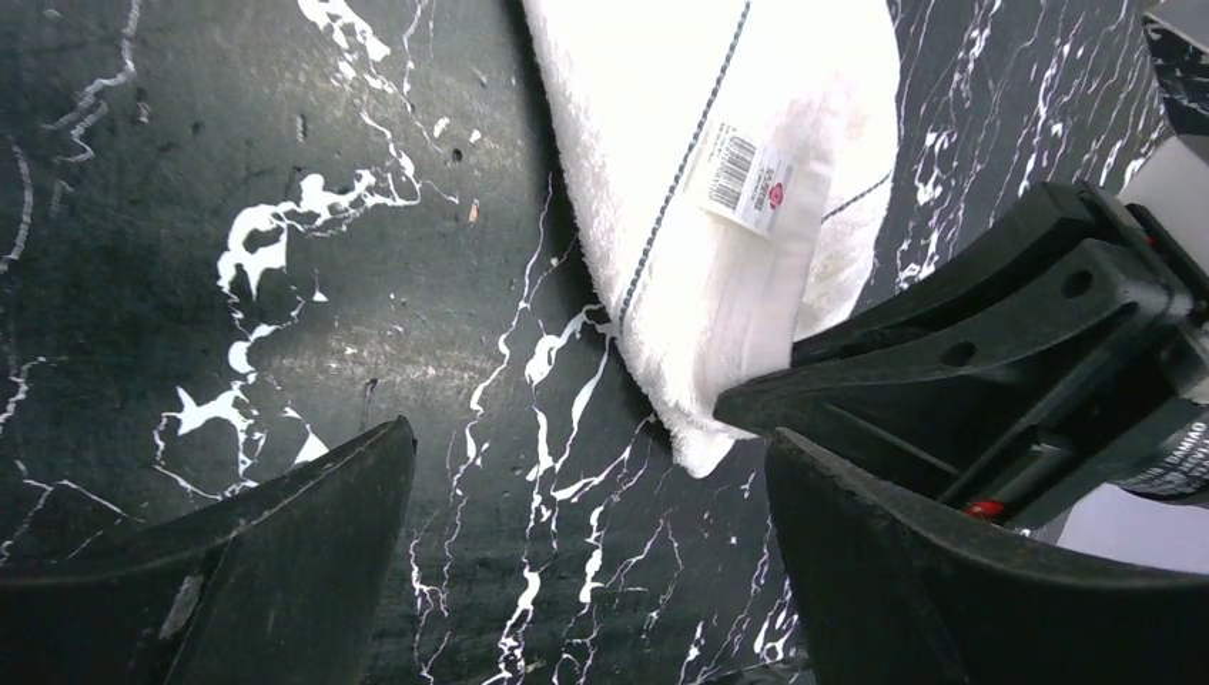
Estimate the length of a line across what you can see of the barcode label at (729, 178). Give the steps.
Physical size ≈ 2.3 cm
Edges: (720, 204), (744, 140)
Size in pixels = sqrt((744 - 720)^2 + (204 - 140)^2) = 68 px
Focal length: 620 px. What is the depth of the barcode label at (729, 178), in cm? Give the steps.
Distance from the camera = focal length * physical size / size in pixels = 620 * 2.3 / 68 = 21.0 cm
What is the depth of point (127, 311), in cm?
16.3
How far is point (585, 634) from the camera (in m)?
0.301
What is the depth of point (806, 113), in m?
0.218
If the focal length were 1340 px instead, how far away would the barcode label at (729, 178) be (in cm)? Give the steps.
Distance from the camera = focal length * physical size / size in pixels = 1340 * 2.3 / 68 = 45.3 cm
